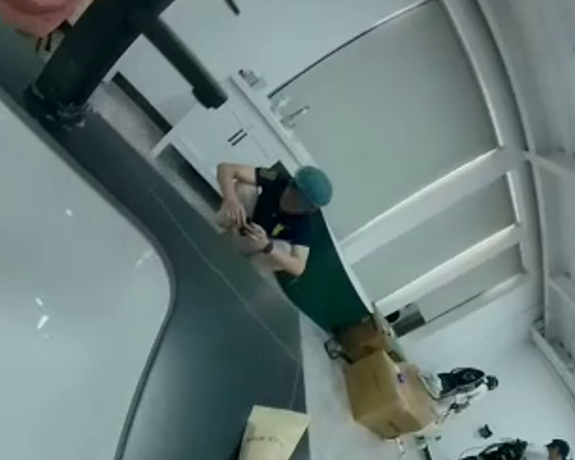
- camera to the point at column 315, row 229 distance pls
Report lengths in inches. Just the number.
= 92.1
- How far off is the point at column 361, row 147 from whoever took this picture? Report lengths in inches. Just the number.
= 110.9
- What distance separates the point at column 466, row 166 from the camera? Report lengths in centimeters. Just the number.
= 283.1
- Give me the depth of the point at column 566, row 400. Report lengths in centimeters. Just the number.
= 249.5
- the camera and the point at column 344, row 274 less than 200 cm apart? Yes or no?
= No.
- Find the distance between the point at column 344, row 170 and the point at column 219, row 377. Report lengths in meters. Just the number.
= 2.849
